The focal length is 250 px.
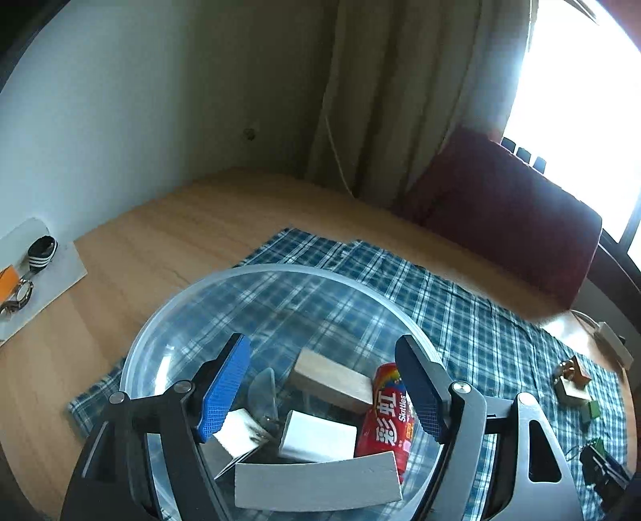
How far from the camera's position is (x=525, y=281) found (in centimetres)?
39.9

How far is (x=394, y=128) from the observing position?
530 mm

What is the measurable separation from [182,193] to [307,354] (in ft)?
1.331

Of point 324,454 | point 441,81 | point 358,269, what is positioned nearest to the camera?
point 324,454

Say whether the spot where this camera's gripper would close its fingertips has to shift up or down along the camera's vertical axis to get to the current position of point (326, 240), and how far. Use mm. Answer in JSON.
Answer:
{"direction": "up", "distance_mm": 77}

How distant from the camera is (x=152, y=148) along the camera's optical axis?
1.069 feet

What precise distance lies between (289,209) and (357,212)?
5.11 inches

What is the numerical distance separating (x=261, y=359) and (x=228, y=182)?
0.407m

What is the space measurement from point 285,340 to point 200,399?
5.52 inches

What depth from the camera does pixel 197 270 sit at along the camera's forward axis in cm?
25.0

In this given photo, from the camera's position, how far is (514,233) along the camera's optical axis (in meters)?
0.403

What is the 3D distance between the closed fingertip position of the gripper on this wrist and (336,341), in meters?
0.085

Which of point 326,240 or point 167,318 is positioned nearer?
point 167,318

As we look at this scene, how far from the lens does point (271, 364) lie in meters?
0.180

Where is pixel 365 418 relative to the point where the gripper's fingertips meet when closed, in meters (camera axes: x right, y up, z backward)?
(0.031, -0.065, -0.012)

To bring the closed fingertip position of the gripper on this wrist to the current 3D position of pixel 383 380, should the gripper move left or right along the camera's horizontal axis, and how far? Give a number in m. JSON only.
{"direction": "right", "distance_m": 0.045}

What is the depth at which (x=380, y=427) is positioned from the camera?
0.417 ft

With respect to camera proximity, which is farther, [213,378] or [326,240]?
[326,240]

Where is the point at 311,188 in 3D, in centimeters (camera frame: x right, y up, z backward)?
(-1.9, 17.9, -51.1)

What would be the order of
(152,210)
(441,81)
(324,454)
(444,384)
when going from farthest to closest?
(441,81)
(152,210)
(324,454)
(444,384)

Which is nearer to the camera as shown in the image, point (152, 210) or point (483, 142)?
point (152, 210)

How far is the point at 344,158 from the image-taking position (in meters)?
0.633

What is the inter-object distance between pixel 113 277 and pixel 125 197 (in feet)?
0.693

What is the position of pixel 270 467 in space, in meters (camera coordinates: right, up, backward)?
(-0.027, -0.107, -0.099)

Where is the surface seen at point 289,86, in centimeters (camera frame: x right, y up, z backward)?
(-7.9, 47.4, -49.6)

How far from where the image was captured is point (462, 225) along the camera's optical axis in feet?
1.573

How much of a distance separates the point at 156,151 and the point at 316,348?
1.425 ft
